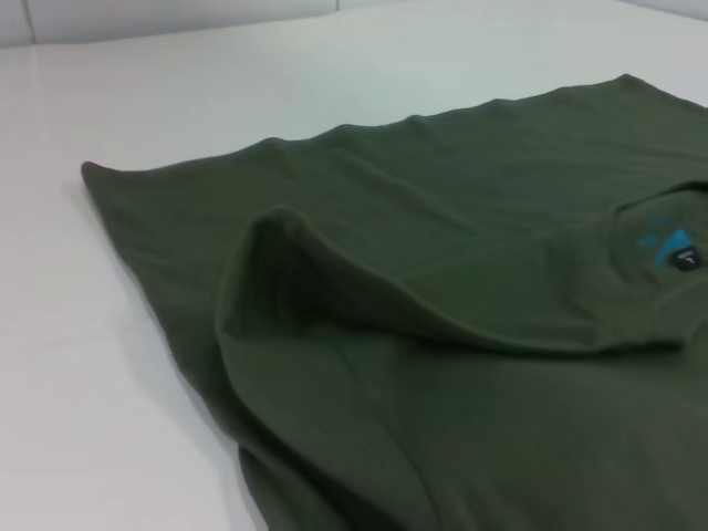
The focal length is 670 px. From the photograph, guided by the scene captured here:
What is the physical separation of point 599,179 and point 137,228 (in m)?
0.307

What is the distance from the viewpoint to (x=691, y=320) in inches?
12.94

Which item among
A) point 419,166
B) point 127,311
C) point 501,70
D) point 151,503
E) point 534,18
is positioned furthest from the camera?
point 534,18

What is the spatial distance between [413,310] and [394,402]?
0.050m

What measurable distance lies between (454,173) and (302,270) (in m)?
0.200

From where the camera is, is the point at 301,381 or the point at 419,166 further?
the point at 419,166

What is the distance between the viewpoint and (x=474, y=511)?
0.761 feet

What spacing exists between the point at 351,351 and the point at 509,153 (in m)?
0.267

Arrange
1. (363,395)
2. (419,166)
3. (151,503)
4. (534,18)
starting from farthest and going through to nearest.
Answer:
1. (534,18)
2. (419,166)
3. (363,395)
4. (151,503)

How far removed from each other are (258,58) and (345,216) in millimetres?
384

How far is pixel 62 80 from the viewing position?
669 millimetres

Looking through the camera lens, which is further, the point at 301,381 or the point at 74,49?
the point at 74,49

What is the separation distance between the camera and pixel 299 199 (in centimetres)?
44.4

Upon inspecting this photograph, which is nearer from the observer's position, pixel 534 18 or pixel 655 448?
pixel 655 448

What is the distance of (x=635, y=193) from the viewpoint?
17.59 inches

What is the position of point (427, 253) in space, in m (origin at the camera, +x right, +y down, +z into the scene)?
(0.046, -0.009, 0.384)

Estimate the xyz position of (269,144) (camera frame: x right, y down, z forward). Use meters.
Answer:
(-0.060, -0.098, 0.524)

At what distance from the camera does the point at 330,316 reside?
0.325m

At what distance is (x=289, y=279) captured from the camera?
1.049 feet

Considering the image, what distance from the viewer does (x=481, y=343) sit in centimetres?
31.0

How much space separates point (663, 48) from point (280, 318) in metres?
0.661

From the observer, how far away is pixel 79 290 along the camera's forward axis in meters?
0.355

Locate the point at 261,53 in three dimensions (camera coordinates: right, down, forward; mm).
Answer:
(-95, -241, 753)
